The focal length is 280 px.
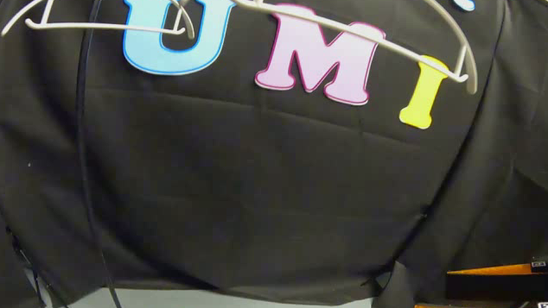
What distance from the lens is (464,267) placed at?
68.3 cm

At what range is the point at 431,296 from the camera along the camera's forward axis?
0.731 metres

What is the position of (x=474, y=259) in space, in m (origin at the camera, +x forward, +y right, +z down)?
(0.667, 0.666, 0.359)

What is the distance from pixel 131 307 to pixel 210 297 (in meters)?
0.310

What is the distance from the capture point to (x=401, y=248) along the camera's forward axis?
0.878 meters

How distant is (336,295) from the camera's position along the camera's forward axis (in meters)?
0.920

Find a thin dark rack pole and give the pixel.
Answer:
[80, 130]

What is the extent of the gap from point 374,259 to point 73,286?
1.139 meters

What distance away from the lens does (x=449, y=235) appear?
29.72 inches

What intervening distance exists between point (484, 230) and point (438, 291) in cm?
28.9

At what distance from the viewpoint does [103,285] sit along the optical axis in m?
0.782

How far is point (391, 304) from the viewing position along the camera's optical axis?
0.833 metres

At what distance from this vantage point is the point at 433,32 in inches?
26.20

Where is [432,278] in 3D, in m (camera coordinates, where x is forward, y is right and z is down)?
(0.751, 0.562, 0.466)
